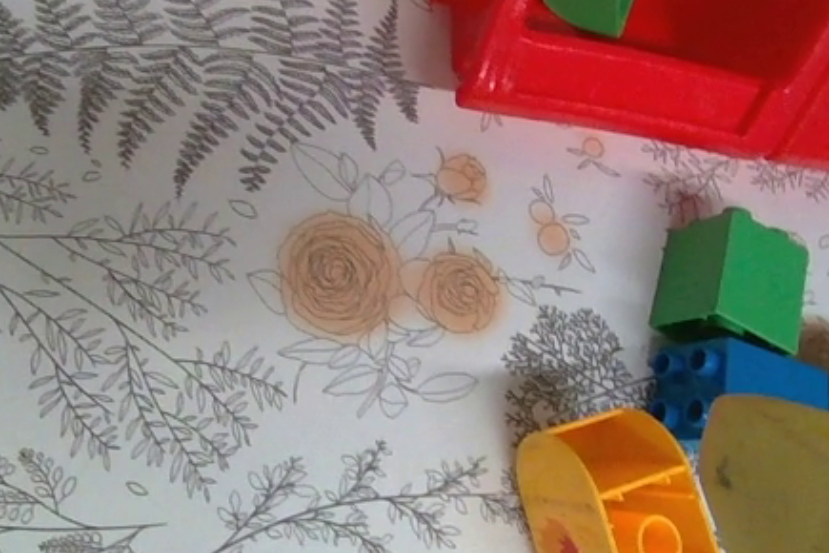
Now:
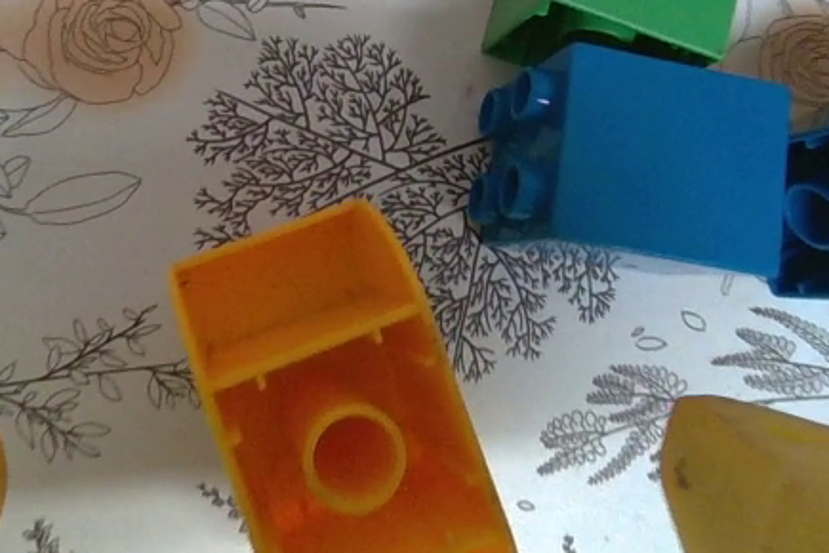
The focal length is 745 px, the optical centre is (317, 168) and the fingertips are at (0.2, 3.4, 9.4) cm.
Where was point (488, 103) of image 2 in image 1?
[663, 359]
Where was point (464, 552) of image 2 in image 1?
out of view
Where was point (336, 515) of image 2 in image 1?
out of view
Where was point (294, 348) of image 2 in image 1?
[635, 481]
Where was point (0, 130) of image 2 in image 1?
[406, 341]
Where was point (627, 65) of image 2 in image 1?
[754, 353]
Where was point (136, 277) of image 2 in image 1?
[474, 438]
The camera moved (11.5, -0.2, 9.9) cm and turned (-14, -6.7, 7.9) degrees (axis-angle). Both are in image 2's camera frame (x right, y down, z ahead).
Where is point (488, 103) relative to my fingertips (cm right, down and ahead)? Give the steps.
Same point in image 1: (663, 359)
Lens distortion: small
Without the rotation = (663, 359) rotated by (14, 6.7, -7.9) degrees = (777, 123)
Disparity in x = 777 - 488 = 289 px
Pixels from centre = 777 - 317 = 460 px
Depth = (focal length * move right - pixels from centre * move ahead) / disparity = (745 * 11.5 - 460 * 9.9) / 289 = (8567.5 - 4554) / 289 = 4013.5 / 289 = 13.9 cm
Right of the camera = (x - centre x) * depth / focal length = (488 - 317) * 13.9 / 745 = 3.2 cm
Down from the camera = (y - centre y) * depth / focal length = (103 - 168) * 13.9 / 745 = -1.2 cm
From the fingertips = (right, down, depth) - fingertips = (3.2, -1.2, 13.9) - (0.2, 3.4, 9.4) = (3.0, -4.6, 4.5) cm
Between the fingers? no
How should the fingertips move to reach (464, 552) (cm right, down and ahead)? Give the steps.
Same point in image 1: out of view, so can't triangulate
Depth by eye ~ 9.2 cm
Right of the camera = (x - centre x) * depth / focal length = (464 - 317) * 9.2 / 745 = 1.8 cm
Down from the camera = (y - centre y) * depth / focal length = (552 - 168) * 9.2 / 745 = 4.7 cm
From the fingertips = (right, down, depth) - fingertips = (1.8, 4.7, 9.2) - (0.2, 3.4, 9.4) = (1.6, 1.3, -0.2) cm
Between the fingers? maybe
